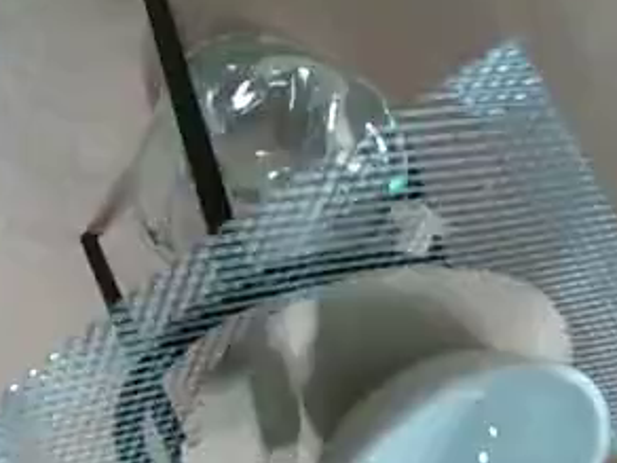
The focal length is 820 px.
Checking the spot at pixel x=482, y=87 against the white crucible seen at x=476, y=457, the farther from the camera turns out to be the white crucible seen at x=476, y=457.
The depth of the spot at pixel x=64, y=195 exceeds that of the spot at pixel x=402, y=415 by thirteen centimetres.
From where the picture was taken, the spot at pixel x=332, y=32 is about twenty-six centimetres away.
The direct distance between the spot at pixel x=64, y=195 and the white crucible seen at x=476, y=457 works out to seventeen centimetres.
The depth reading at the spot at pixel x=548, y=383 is fifteen centimetres.
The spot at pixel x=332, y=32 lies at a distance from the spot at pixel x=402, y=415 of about fifteen centimetres.
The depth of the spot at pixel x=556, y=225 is fifteen centimetres.
